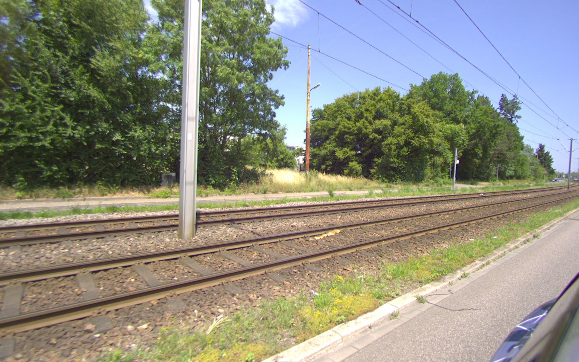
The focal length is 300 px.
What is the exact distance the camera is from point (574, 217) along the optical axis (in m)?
12.0

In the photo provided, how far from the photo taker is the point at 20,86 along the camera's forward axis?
36.9 ft

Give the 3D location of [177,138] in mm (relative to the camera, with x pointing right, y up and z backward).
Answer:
(-5900, 2030, -16321)

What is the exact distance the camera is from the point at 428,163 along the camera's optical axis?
3662 cm

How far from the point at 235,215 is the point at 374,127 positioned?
27.1 m

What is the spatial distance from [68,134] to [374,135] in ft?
91.7

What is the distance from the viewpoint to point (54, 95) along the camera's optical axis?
517 inches

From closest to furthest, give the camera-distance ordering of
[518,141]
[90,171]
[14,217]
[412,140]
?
[14,217] → [90,171] → [412,140] → [518,141]

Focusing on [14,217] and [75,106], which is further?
[75,106]

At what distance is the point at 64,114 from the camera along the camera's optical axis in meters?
12.7

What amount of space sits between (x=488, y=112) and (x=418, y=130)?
22.8 metres

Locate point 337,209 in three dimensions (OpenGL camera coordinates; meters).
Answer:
(1.86, -1.10, -10.76)

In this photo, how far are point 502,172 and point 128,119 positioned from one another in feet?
223

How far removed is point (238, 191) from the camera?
18450 millimetres

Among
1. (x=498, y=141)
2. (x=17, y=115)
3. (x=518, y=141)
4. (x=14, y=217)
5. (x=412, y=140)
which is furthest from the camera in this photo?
(x=518, y=141)

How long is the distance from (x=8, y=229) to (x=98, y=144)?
7.82 metres

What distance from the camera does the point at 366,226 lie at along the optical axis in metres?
8.38

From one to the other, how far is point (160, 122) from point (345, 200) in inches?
471

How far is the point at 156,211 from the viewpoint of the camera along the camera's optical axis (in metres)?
9.29

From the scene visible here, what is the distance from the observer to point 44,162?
12.9 meters

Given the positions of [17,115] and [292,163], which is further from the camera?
[292,163]

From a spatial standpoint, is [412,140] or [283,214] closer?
[283,214]

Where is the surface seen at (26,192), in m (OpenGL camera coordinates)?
(-10.72, -0.60, -12.37)
